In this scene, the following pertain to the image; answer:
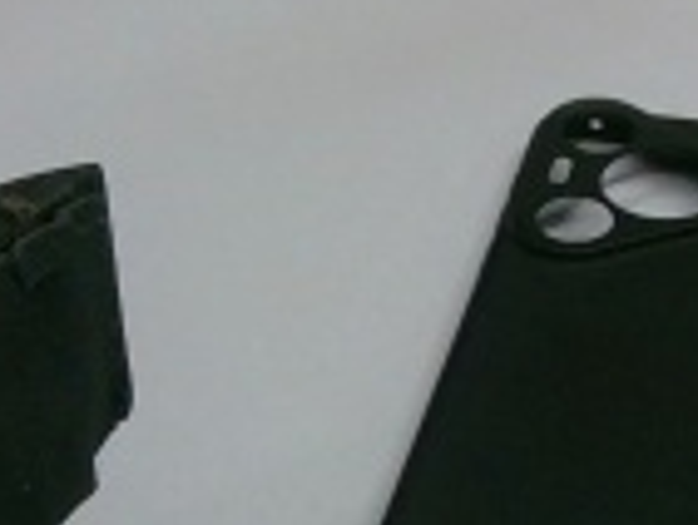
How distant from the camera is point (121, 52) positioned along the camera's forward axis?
34.3cm

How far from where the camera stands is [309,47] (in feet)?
1.094

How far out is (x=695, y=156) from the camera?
25.3cm

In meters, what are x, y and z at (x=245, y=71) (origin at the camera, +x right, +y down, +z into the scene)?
(-0.030, -0.057, 0.327)

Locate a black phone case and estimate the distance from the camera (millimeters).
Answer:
[626,423], 195 millimeters

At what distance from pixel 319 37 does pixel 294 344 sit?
0.133 metres

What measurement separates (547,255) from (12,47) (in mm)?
200

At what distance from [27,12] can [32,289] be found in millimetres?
309

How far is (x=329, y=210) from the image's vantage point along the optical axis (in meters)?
0.271

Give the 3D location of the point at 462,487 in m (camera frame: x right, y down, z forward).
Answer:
(0.020, 0.039, 0.190)

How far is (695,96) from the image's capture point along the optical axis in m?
0.291

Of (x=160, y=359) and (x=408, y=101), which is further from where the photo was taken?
(x=408, y=101)

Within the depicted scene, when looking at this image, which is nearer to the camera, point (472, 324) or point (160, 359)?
point (472, 324)

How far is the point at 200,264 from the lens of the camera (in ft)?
0.858

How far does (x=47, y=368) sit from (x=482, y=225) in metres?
0.182

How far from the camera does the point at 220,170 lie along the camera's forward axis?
0.950 feet

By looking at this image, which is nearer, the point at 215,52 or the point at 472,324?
the point at 472,324

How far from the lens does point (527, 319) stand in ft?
0.715
